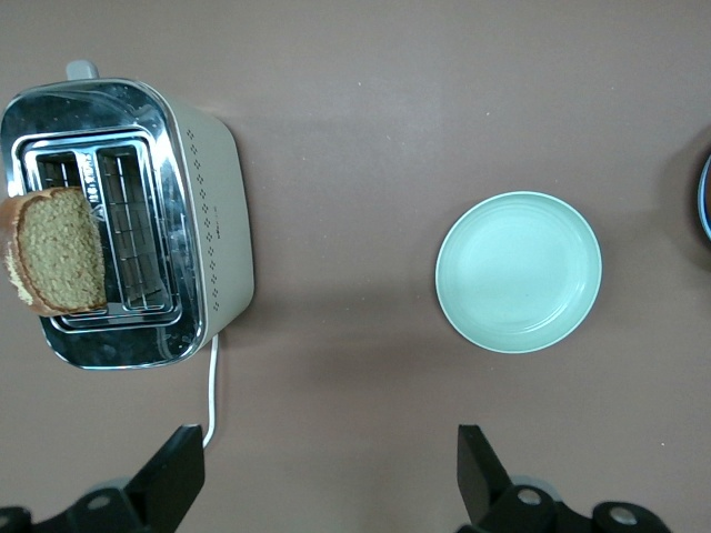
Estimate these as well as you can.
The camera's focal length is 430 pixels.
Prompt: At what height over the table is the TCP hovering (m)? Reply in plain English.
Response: To bring its tips level with the table, the hand must descend 0.388 meters.

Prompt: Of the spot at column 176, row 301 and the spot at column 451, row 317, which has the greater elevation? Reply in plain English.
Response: Of the spot at column 176, row 301 and the spot at column 451, row 317, the spot at column 176, row 301 is higher.

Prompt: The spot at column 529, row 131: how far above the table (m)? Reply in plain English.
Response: Relative to the table, the height of the spot at column 529, row 131 is 0.000 meters.

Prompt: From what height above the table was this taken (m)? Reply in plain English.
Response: The lens's height over the table is 0.539 meters.

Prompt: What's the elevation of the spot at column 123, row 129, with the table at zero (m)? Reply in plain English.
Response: The spot at column 123, row 129 is 0.184 meters above the table.

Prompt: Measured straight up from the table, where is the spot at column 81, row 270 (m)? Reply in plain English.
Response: Measured up from the table, the spot at column 81, row 270 is at 0.179 meters.

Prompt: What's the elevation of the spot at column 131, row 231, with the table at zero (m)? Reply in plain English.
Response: The spot at column 131, row 231 is 0.160 meters above the table.

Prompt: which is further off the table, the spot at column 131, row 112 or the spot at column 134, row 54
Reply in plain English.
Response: The one that's higher is the spot at column 131, row 112.

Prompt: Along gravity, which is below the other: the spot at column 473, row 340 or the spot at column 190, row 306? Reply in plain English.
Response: The one that's lower is the spot at column 473, row 340.

